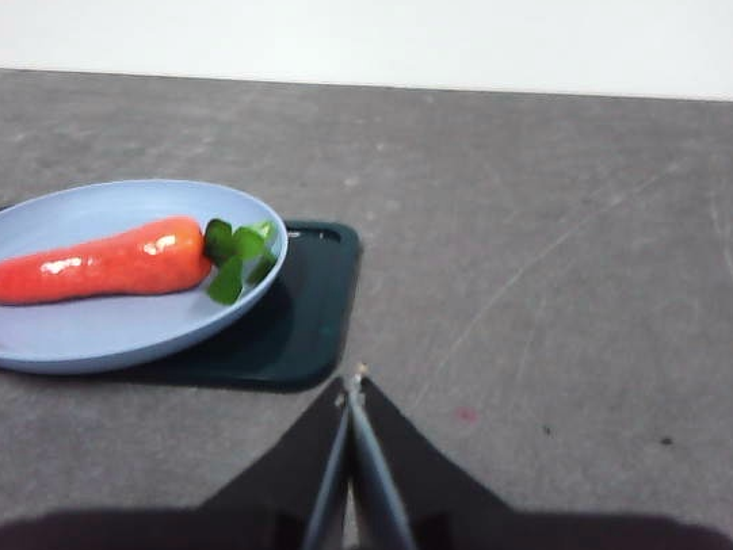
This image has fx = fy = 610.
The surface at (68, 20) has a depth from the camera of 28 inches.
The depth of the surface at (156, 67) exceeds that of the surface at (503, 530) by 27 inches.
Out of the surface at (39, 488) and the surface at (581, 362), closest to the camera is the surface at (39, 488).
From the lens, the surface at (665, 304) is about 14 inches away.
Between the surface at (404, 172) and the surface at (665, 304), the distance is 9 inches.
